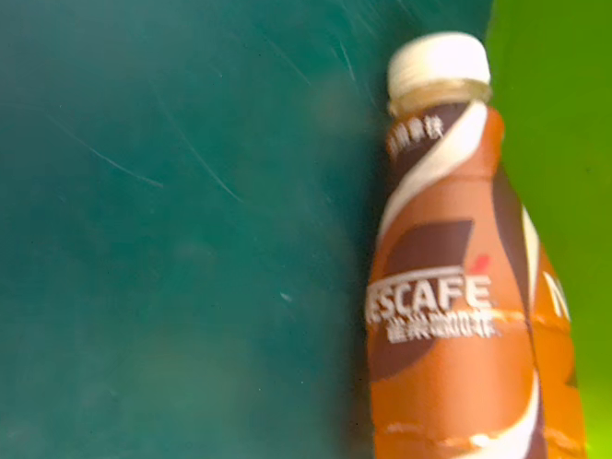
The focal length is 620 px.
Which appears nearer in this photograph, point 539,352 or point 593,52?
point 539,352

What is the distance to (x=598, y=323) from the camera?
259 mm

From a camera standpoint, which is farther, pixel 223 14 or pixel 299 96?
pixel 299 96

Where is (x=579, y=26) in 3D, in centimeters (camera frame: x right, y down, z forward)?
(10.1, -7.7, 31.1)

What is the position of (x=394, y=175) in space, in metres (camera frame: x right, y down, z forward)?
(0.027, -0.018, 0.252)

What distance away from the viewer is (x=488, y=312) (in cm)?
22.0

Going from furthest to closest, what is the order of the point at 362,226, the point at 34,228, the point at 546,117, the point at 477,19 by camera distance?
the point at 477,19
the point at 546,117
the point at 362,226
the point at 34,228

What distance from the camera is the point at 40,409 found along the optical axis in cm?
15.5

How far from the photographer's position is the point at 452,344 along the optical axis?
0.711 ft

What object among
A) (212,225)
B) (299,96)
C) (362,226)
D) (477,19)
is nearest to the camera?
(212,225)

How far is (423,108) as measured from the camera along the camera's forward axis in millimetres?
253

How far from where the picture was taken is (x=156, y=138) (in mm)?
189

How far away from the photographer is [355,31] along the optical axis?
0.265 meters

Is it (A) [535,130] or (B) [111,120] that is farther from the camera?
(A) [535,130]

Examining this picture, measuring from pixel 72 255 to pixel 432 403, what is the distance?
0.381ft

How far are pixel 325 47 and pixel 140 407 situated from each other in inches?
5.66

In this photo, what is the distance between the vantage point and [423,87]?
0.257 meters

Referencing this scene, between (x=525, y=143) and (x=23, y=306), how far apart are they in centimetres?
22.1

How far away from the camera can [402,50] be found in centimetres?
26.7

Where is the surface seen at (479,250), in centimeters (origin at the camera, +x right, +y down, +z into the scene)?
(4.8, 0.6, 22.7)

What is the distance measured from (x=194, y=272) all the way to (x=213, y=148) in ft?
0.126

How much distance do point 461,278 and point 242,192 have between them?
6.9 cm

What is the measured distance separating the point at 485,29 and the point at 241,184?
6.61 inches
